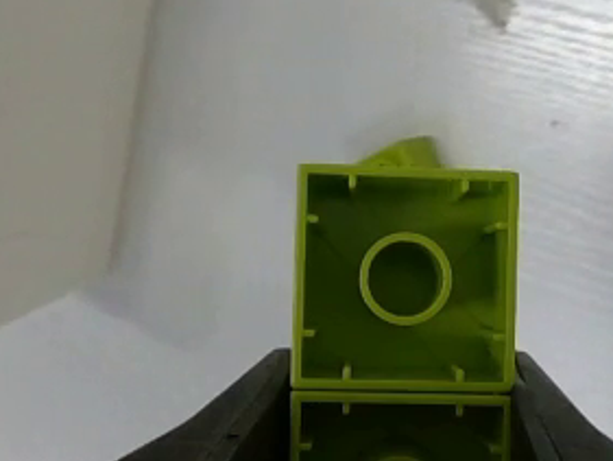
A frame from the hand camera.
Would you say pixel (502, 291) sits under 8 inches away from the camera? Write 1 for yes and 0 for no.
1

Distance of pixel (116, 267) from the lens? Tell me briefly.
In camera coordinates, pixel (116, 267) has a depth of 14.6 inches.

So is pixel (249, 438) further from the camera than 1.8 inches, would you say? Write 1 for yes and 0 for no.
1

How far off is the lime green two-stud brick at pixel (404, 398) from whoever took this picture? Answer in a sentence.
The range from the camera to the lime green two-stud brick at pixel (404, 398) is 4.9 inches.

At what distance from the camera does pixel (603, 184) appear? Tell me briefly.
The picture puts pixel (603, 184) at a depth of 9.7 inches.

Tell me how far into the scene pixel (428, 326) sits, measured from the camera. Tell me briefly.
The camera sees pixel (428, 326) at a depth of 5.2 inches.

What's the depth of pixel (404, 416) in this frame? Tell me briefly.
The distance between the lens and pixel (404, 416) is 5.1 inches.

